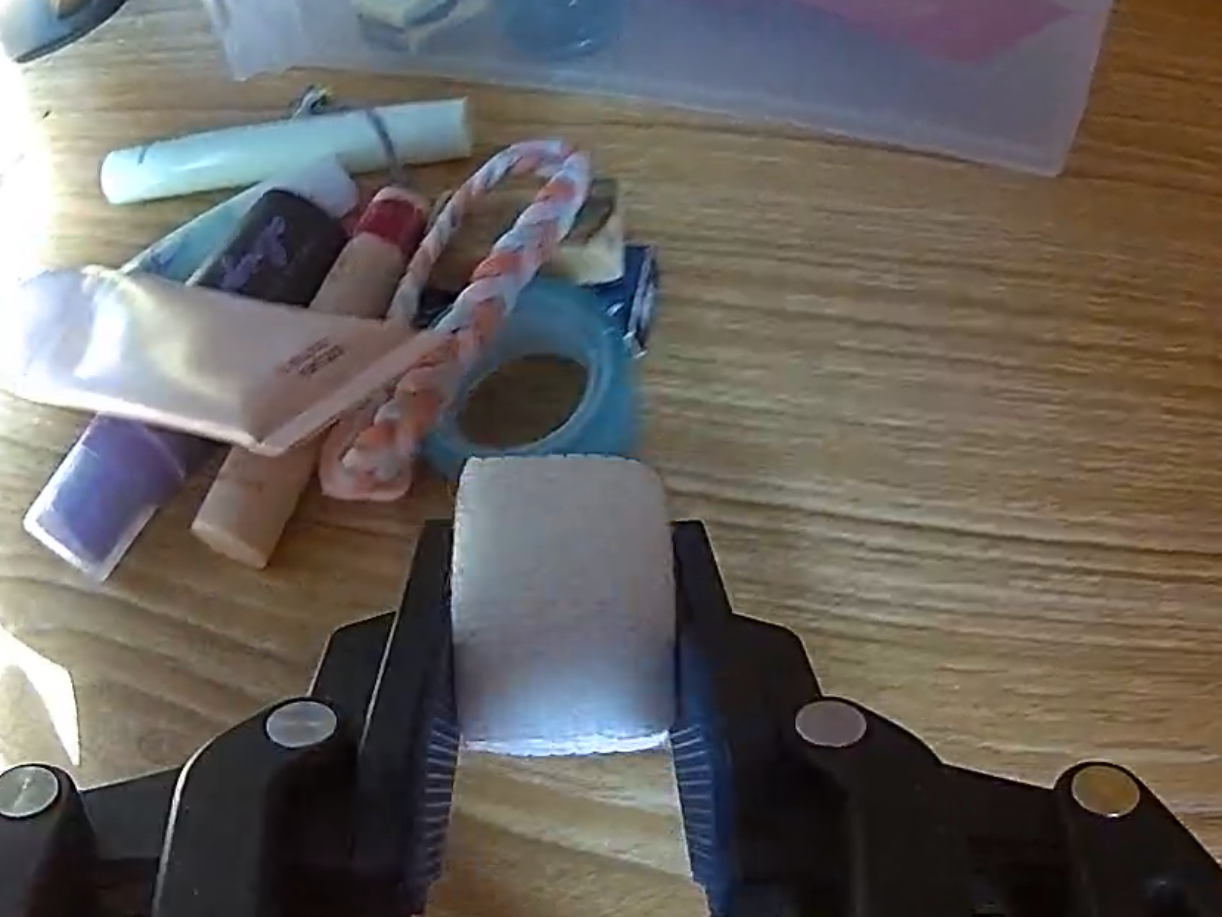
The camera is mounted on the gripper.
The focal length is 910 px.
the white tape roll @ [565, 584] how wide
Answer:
roughly 2.4 cm
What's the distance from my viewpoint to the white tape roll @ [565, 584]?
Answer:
roughly 9.6 cm
